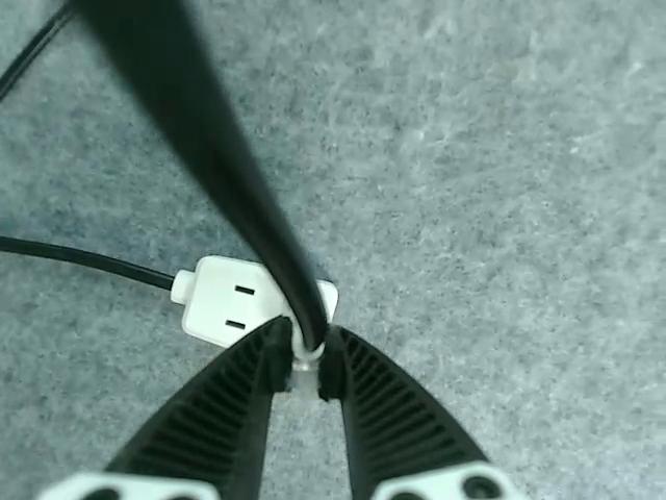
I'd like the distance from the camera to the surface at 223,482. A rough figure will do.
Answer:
0.08 meters
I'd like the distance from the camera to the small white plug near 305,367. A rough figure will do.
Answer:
0.12 meters
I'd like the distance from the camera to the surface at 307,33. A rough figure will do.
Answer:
0.13 meters
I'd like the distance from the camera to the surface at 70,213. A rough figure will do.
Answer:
0.14 meters
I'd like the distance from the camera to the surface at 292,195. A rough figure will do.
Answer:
0.14 meters
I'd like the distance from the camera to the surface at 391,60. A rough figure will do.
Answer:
0.13 meters
